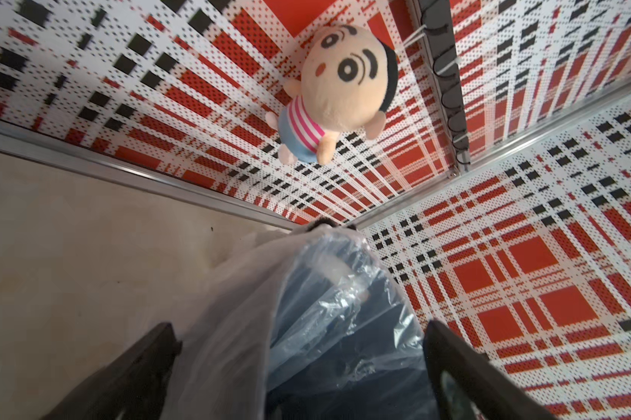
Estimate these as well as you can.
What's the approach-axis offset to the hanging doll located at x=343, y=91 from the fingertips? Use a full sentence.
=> Looking down the gripper's axis, the fingertips are behind the hanging doll located at x=343, y=91 by 22.7 centimetres.
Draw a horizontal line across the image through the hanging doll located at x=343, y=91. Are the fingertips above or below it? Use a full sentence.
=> In the image, the fingertips are below the hanging doll located at x=343, y=91.
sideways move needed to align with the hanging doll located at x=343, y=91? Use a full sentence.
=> The horizontal offset in the image from the tool tip to the hanging doll located at x=343, y=91 is 5.0 centimetres to the right.
